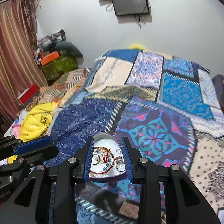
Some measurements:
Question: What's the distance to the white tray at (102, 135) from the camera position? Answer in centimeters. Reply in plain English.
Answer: Its depth is about 22.2 centimetres.

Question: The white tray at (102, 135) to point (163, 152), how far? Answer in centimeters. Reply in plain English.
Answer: Roughly 13.3 centimetres in a straight line.

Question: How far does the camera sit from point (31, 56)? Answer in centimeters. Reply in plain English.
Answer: I'd say 122.3 centimetres.

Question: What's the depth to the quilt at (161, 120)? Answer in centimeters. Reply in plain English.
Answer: That's 23.8 centimetres.

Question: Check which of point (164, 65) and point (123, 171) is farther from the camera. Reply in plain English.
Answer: It's point (164, 65).

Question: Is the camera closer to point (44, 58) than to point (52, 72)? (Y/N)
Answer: Y

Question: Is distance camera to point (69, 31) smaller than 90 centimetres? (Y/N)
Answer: N

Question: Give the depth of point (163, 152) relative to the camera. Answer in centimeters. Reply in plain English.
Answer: That's 18.8 centimetres.

